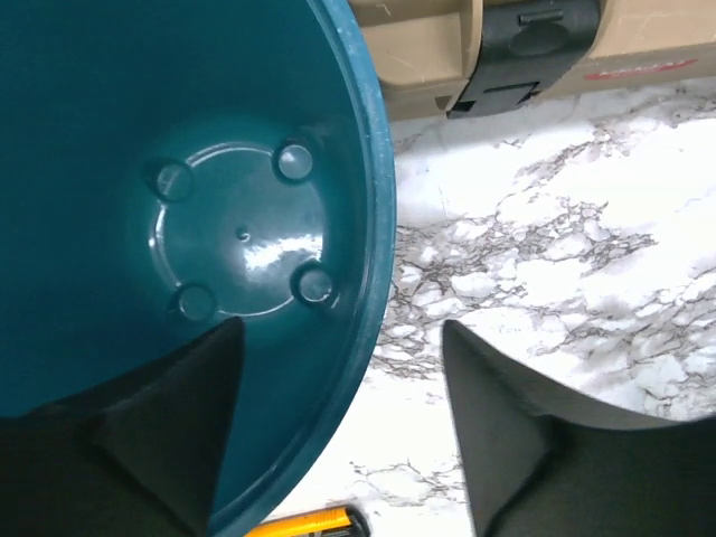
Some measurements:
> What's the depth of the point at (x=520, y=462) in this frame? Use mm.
78
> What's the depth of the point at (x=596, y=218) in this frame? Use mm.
385
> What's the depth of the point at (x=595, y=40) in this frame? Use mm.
192
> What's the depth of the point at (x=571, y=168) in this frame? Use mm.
383
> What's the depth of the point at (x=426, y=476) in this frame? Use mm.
406
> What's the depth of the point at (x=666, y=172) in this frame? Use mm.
380
